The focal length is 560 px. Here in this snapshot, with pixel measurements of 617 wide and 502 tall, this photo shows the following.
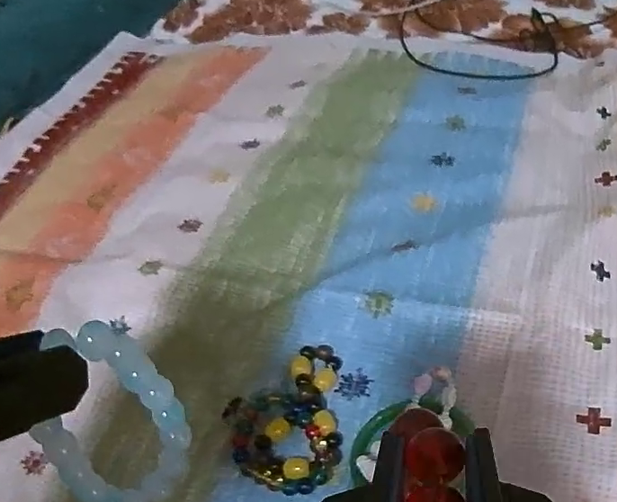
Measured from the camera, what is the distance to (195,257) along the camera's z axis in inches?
16.92

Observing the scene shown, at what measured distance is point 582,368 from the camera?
28.7 centimetres

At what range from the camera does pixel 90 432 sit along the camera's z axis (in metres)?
0.326

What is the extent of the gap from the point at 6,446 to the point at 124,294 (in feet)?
0.482

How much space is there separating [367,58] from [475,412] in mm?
476

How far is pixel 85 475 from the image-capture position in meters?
0.143

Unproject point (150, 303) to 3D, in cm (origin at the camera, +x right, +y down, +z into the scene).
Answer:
(-11.9, 3.6, 40.3)

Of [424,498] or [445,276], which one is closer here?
[424,498]

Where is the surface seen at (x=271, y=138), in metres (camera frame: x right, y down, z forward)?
(-0.039, -0.109, 0.535)

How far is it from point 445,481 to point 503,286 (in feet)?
0.837

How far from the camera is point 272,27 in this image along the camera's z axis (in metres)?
0.761

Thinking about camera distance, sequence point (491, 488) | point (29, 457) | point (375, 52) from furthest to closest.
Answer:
point (375, 52) > point (29, 457) > point (491, 488)

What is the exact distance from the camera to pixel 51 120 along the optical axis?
2.313ft

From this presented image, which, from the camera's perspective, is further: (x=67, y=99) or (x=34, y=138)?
(x=67, y=99)

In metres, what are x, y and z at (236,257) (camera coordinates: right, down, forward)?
(-0.055, 0.004, 0.422)

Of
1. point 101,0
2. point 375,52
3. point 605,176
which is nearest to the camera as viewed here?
point 605,176

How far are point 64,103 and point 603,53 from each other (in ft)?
2.352

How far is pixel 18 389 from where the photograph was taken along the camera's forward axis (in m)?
0.119

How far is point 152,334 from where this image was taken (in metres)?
0.381

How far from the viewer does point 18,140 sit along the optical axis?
2.194 ft

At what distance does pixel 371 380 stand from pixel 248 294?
11.6 cm

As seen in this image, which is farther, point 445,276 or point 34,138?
point 34,138

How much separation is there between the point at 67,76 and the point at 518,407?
76.7cm
